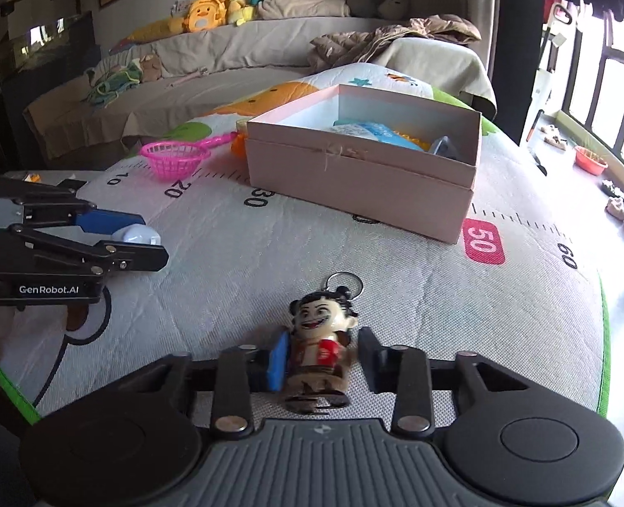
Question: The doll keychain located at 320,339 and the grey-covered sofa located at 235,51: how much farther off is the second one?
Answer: 1.256m

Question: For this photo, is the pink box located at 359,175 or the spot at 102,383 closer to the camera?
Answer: The spot at 102,383

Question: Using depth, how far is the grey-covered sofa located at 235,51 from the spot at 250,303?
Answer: 1.689m

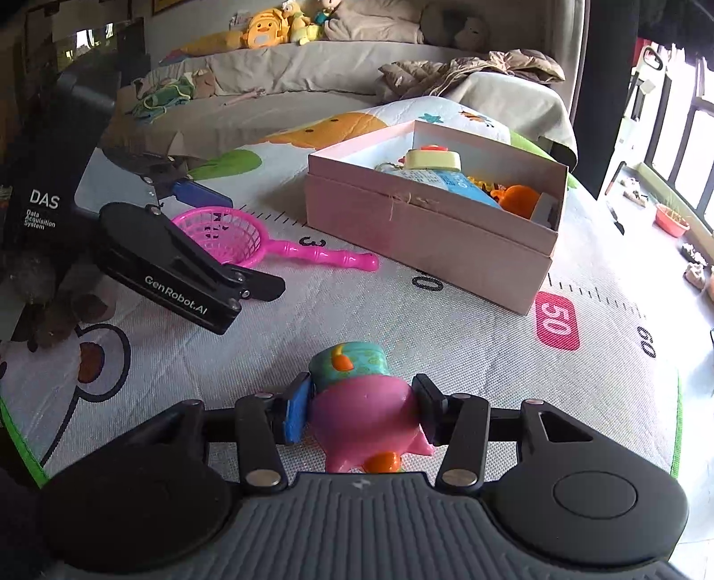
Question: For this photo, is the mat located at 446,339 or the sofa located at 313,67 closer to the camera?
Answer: The mat

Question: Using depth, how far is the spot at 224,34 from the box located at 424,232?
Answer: 2.063m

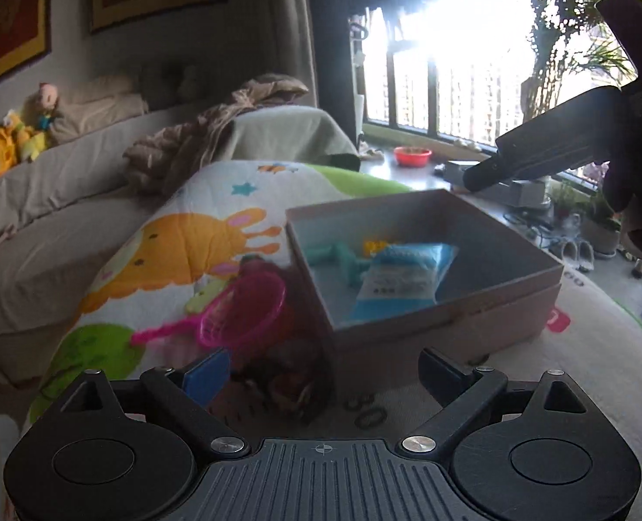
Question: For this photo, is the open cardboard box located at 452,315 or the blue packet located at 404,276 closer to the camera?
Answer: The open cardboard box

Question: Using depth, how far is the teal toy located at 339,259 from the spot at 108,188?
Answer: 1.241m

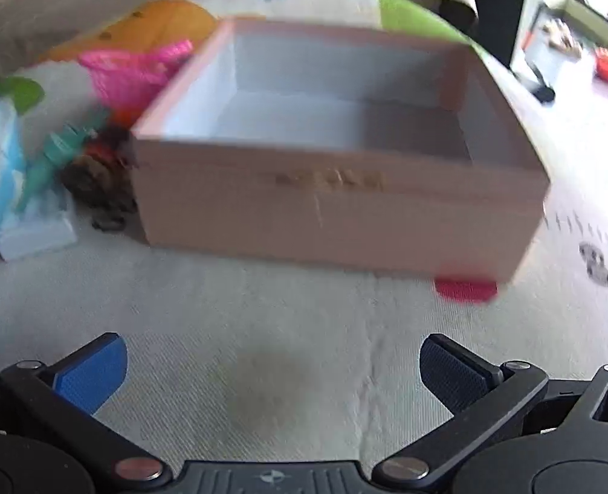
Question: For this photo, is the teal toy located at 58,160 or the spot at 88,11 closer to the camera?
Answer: The teal toy located at 58,160

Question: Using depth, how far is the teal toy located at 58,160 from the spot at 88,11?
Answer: 0.877m

